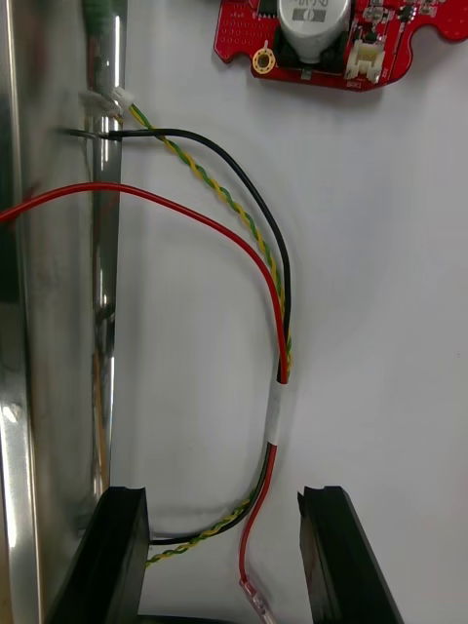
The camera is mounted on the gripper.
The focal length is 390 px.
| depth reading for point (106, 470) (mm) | 145 |
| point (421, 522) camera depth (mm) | 139 |
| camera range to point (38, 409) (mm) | 111 |
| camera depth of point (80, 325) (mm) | 119 |
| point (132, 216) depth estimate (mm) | 121 |
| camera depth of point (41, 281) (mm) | 103 |
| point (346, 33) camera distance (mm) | 89 |
